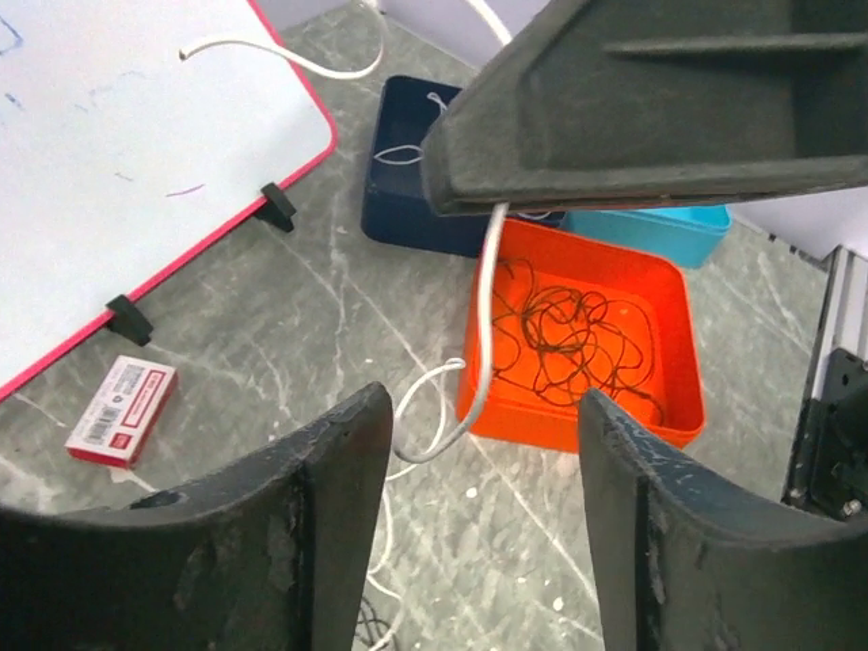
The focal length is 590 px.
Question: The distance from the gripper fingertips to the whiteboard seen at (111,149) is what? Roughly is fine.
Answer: About 16 inches

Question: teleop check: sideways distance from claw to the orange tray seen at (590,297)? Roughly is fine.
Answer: 3 inches to the right

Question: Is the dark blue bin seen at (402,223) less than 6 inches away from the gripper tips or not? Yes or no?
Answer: No

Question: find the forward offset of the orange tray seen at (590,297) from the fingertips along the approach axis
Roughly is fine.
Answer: About 12 inches

